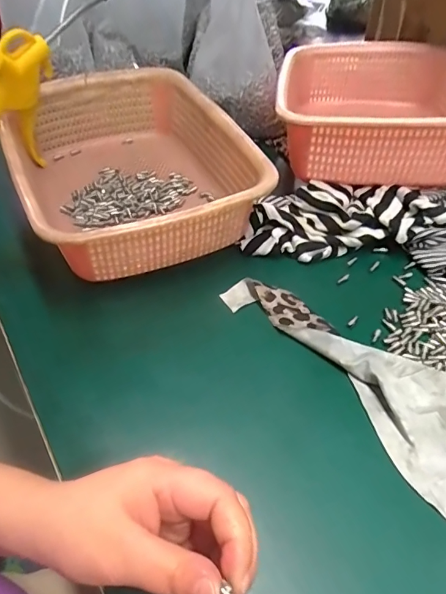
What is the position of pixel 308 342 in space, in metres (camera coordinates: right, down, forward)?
(0.068, 0.039, 0.349)

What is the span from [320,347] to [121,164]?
0.36 m

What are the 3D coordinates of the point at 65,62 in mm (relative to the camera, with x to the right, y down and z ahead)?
(-201, -292, 581)

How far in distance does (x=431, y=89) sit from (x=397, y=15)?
0.524 ft

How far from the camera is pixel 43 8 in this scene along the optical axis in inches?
21.62

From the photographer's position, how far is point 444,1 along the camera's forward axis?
0.62 m

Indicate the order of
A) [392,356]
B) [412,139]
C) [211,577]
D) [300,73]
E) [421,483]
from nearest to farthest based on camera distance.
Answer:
[211,577] → [421,483] → [392,356] → [412,139] → [300,73]

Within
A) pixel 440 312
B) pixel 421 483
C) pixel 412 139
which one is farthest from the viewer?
pixel 412 139

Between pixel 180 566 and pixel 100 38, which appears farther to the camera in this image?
pixel 100 38

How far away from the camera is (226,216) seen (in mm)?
387

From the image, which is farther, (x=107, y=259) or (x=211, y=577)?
(x=107, y=259)

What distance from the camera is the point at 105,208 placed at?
1.554 feet

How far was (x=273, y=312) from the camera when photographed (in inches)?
14.86

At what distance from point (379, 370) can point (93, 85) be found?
454 millimetres

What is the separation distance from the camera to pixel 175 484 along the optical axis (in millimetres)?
197

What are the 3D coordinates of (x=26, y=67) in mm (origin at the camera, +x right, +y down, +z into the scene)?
(-188, -214, 432)

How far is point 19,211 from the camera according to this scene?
499mm

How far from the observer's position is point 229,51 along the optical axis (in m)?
0.52

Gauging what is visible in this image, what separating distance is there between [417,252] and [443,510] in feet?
0.80

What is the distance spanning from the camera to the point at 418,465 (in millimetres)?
281

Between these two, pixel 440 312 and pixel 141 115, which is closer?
pixel 440 312
